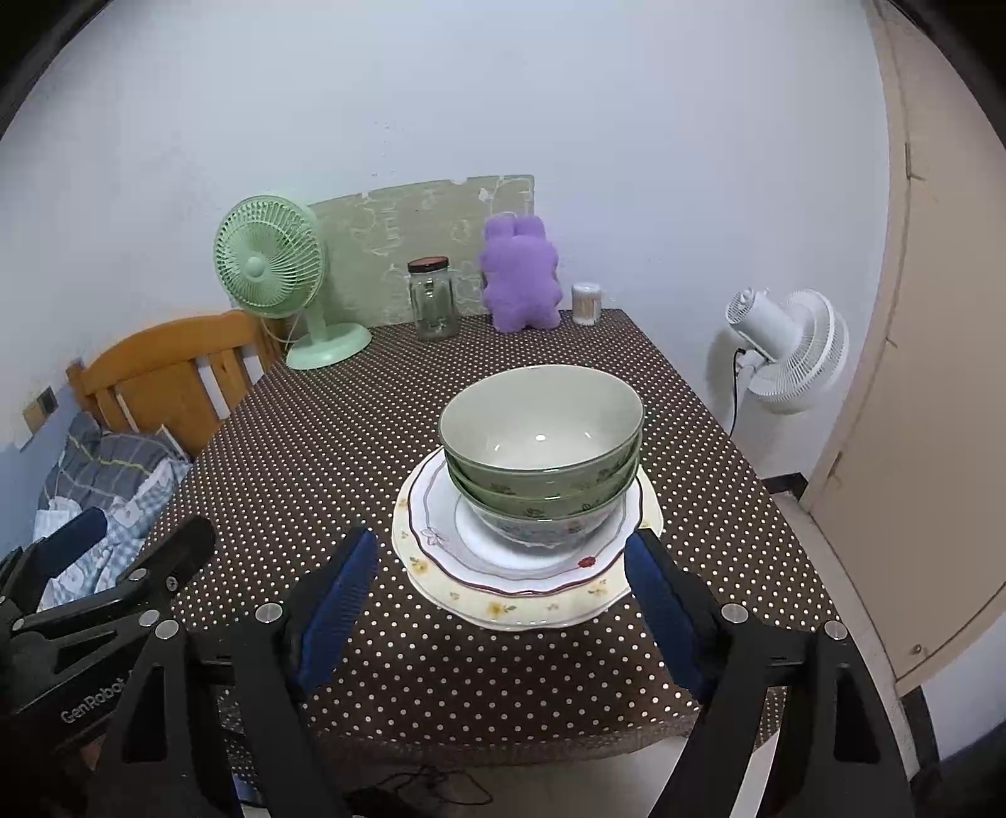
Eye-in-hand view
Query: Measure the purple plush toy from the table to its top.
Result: 0.179 m
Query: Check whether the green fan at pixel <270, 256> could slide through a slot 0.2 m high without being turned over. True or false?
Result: False
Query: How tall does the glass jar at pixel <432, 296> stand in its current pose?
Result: 0.139 m
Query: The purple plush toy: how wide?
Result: 0.125 m
